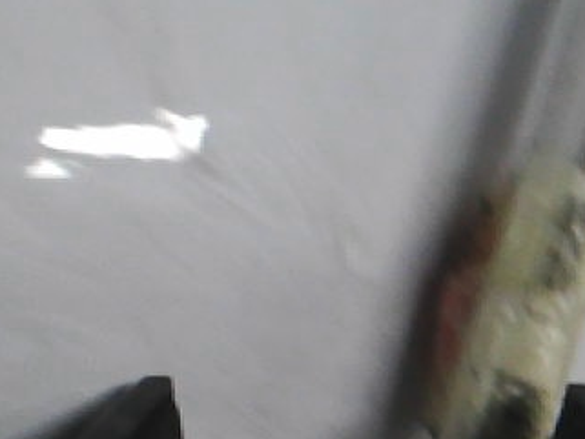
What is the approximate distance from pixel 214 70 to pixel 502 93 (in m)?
0.046

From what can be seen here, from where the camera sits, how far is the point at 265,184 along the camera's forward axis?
11.9 centimetres

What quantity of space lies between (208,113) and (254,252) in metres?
0.020

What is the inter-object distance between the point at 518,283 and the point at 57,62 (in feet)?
0.208

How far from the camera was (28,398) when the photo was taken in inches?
4.38

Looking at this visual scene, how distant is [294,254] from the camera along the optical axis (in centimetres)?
12.3

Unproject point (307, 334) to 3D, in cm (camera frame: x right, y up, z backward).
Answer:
(0.2, -1.6, -12.7)

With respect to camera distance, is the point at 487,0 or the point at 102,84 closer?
the point at 102,84

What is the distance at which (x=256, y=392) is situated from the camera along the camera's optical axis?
12.6 cm

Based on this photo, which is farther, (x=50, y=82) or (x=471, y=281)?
(x=471, y=281)

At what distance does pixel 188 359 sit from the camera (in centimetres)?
12.0

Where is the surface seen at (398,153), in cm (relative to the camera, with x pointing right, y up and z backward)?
(1.5, 0.9, -12.8)

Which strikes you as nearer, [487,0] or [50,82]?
[50,82]

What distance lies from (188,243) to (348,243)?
24 millimetres

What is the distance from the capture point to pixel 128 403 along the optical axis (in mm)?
103

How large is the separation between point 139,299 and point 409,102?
0.046 meters

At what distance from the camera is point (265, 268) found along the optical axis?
0.398 ft

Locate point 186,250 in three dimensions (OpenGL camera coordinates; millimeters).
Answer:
(-13, -4, -116)

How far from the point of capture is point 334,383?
0.432 ft

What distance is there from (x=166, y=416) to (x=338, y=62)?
51 mm

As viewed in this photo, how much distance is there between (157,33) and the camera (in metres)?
0.109
